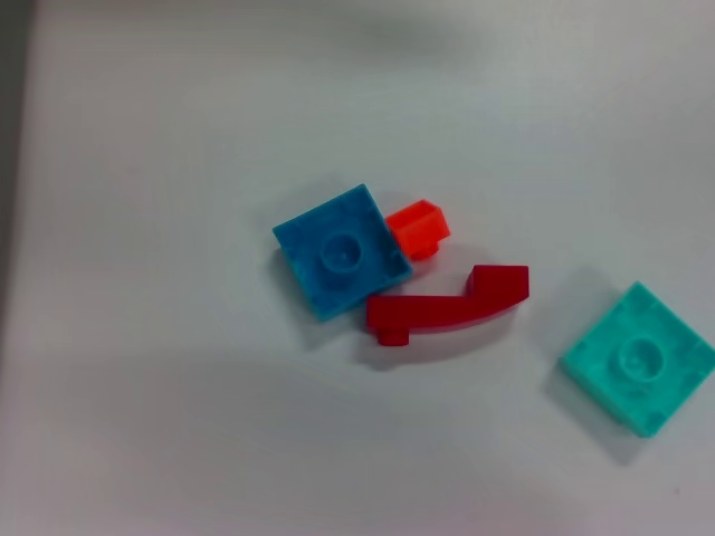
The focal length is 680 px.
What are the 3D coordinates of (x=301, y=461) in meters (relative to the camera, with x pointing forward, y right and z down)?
(0.196, -0.014, 0.055)

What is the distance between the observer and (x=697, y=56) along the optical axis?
22.5 centimetres

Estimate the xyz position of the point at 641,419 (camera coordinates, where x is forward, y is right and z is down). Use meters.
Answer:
(0.193, 0.082, 0.041)

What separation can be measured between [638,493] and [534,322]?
0.055 m

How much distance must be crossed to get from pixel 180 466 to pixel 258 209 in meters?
0.081

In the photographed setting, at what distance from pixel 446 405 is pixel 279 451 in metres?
0.050

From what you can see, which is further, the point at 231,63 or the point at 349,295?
the point at 231,63

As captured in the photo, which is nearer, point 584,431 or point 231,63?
point 584,431

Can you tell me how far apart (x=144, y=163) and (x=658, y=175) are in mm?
163

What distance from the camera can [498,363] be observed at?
202 millimetres

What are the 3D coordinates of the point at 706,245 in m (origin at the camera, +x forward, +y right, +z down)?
(0.208, 0.108, -0.008)

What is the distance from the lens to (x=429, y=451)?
196mm

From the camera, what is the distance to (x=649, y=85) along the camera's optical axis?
0.731 feet

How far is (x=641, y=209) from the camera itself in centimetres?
21.2

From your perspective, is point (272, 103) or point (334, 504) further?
point (272, 103)

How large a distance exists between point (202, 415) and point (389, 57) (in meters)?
0.130

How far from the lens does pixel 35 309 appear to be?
0.690 ft

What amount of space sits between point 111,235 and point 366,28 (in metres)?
0.109

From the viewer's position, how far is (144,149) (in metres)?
0.223

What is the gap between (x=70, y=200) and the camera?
0.219m

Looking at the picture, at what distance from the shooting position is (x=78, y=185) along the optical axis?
0.221 m
